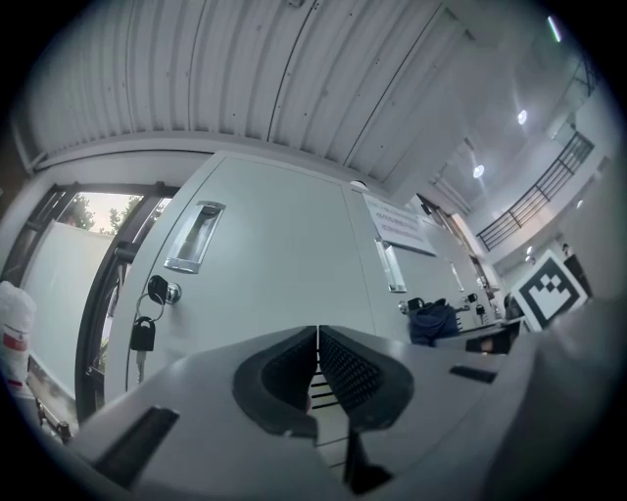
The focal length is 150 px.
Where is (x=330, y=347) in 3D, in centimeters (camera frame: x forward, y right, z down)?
(8.7, 0.9, 6.3)

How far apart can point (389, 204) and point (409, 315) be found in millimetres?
295

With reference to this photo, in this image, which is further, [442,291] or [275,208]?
[442,291]

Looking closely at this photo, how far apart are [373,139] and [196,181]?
1.429 metres

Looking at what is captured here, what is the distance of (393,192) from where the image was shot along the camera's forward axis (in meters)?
1.302

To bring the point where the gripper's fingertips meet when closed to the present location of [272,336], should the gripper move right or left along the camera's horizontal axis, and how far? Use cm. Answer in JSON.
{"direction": "left", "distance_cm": 3.6}

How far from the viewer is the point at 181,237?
13.9 centimetres

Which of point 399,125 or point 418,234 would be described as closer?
point 418,234

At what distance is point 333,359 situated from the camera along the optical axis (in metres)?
0.084

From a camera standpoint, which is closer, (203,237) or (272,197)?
(203,237)

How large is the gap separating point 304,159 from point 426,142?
107.6 cm

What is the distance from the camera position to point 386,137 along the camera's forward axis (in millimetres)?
1046

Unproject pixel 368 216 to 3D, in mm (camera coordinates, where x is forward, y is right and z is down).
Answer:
(298, 110, -74)

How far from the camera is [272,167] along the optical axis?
0.276m

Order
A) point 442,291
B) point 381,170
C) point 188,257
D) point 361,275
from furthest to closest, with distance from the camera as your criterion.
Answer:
point 381,170 > point 442,291 > point 361,275 > point 188,257

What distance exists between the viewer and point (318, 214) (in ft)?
0.792

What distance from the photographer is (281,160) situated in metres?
1.054

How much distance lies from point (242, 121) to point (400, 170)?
1.465 meters

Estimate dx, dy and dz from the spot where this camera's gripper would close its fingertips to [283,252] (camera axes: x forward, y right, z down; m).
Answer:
(0.069, -0.048, -0.052)

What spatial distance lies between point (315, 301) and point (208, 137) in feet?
4.787

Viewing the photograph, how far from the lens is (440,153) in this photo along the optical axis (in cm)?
87.7

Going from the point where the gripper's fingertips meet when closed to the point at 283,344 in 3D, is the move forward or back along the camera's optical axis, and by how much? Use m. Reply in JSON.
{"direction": "back", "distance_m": 0.034}

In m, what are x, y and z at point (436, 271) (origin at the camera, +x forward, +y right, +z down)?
(0.295, 0.285, 0.047)

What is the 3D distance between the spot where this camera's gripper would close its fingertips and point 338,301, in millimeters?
62

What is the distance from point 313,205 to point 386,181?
1502 mm

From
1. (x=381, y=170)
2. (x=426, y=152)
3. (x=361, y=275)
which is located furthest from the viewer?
(x=381, y=170)

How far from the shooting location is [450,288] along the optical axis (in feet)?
0.940
